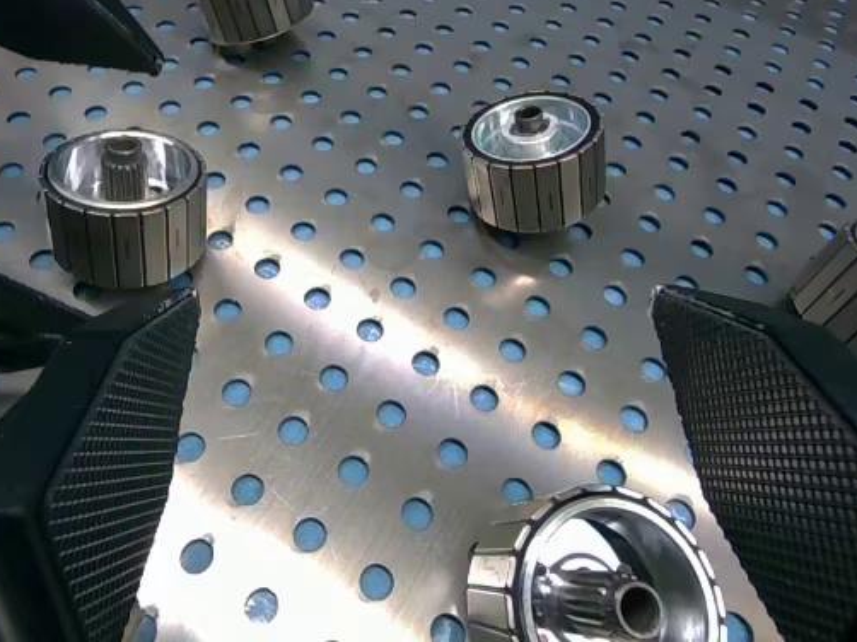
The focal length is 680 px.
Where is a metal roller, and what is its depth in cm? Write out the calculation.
Location: (125, 190)
Opposite edges: (46, 209), (204, 209)
Span in the image = 204 - 46 = 158 px
True span ~ 3.6 cm
Distance = focal length * true span / span in the image = 680 * 3.6 / 158 = 15.5 cm
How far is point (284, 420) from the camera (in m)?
0.15
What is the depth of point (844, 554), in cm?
6.3
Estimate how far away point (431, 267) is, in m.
0.18
